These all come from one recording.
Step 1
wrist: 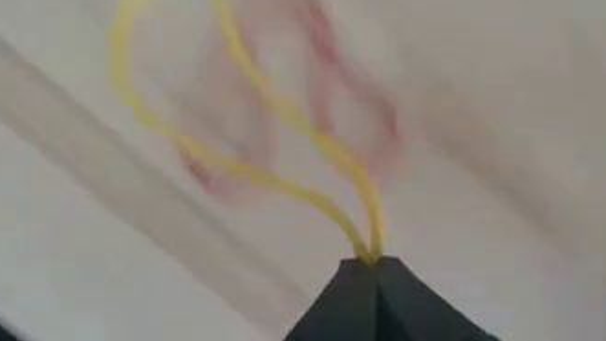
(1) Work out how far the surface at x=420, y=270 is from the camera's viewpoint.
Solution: 0.234 metres
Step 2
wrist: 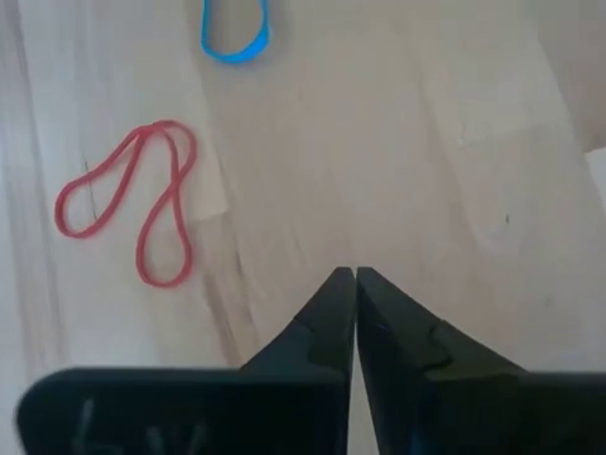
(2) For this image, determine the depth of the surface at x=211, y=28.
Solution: 0.193 metres
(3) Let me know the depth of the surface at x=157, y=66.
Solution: 0.198 metres
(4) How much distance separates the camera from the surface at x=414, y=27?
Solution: 0.168 metres
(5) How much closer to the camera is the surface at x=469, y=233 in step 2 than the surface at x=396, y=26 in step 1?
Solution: 0.064 metres
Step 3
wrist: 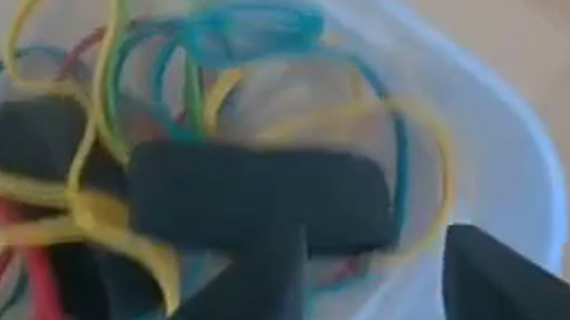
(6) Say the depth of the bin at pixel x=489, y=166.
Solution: 0.176 metres
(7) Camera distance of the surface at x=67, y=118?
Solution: 0.165 metres
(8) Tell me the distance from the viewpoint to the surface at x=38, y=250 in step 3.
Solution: 0.160 metres
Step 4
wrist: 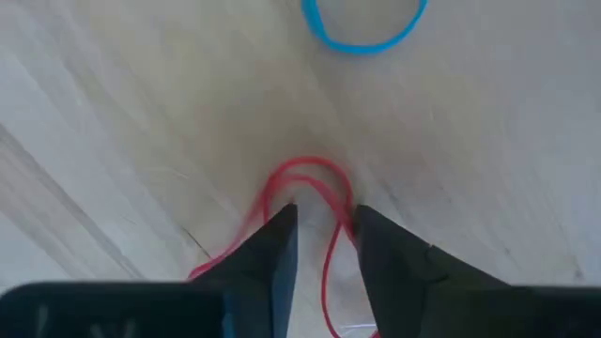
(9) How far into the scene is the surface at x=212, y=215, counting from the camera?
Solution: 0.097 metres
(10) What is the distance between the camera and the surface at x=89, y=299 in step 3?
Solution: 0.161 metres
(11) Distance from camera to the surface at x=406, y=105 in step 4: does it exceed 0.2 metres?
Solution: no
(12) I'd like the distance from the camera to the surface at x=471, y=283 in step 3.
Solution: 0.089 metres
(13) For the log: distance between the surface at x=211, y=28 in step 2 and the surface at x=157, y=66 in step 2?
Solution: 0.032 metres
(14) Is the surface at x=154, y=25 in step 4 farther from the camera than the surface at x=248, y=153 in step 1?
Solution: no
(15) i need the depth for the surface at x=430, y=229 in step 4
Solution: 0.101 metres
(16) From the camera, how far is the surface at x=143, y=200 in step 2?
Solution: 0.191 metres
